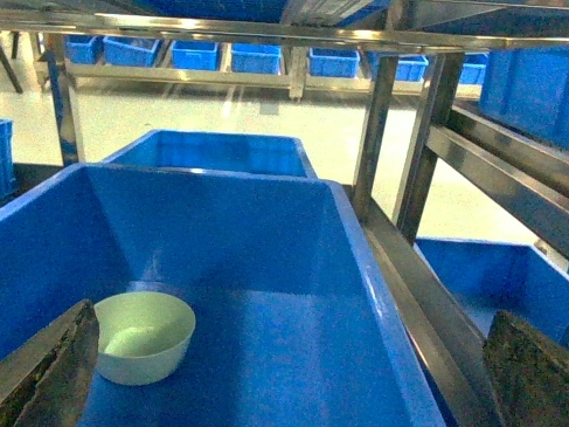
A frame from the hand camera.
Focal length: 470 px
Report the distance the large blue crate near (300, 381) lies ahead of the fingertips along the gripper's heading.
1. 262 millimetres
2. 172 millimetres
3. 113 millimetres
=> 1.
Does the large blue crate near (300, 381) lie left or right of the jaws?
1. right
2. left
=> 1.
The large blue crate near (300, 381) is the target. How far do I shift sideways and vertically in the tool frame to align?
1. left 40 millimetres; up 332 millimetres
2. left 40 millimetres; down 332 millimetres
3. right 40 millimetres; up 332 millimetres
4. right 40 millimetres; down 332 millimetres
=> 4.
